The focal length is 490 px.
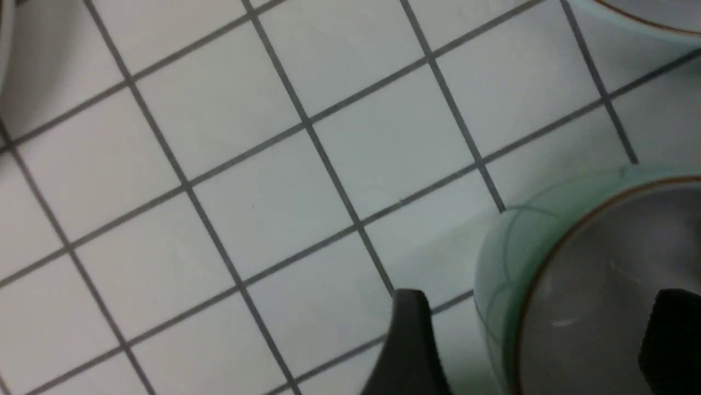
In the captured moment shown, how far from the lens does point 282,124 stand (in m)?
0.171

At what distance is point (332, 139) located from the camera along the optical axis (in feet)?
0.563

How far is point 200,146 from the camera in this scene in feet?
0.561

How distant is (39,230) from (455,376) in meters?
0.156

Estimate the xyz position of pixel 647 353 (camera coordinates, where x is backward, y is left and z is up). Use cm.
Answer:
(-11.9, -7.1, -3.6)

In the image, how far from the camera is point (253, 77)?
0.555ft

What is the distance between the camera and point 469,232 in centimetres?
17.5

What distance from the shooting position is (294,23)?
0.168 meters

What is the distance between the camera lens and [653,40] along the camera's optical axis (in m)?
0.170

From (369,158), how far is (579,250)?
0.262ft

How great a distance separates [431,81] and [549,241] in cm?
8.3

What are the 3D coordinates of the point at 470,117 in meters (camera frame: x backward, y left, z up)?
(-0.171, -0.041, 0.030)

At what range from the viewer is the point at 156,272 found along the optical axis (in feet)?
0.575

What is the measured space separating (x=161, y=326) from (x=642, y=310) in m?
0.171

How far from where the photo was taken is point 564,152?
0.173m

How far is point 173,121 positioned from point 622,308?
17.0 cm

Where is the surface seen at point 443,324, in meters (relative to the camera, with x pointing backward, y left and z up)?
(-0.179, -0.033, -0.044)

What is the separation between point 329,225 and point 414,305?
0.074 metres
